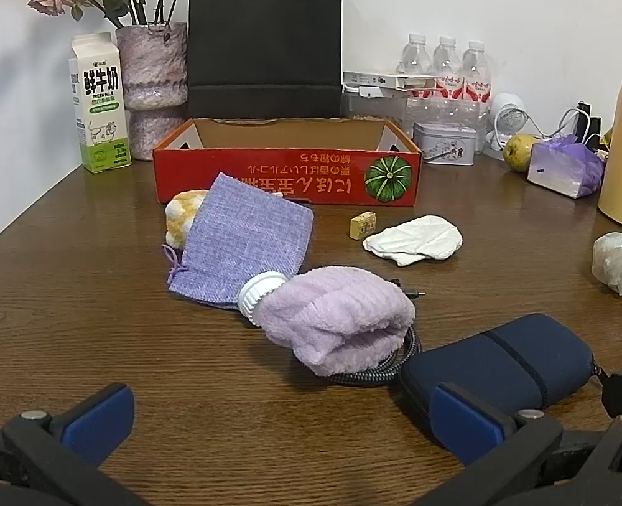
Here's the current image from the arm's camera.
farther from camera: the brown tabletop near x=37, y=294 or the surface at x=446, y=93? The surface at x=446, y=93
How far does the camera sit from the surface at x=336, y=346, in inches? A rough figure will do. Approximately 10 inches
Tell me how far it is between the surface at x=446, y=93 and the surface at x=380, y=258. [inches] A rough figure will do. Approximately 20 inches
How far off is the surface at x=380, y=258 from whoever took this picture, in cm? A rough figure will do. Approximately 44 centimetres
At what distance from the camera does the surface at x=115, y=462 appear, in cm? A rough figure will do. Approximately 21 centimetres
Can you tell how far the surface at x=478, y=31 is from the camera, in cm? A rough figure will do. Approximately 81 centimetres
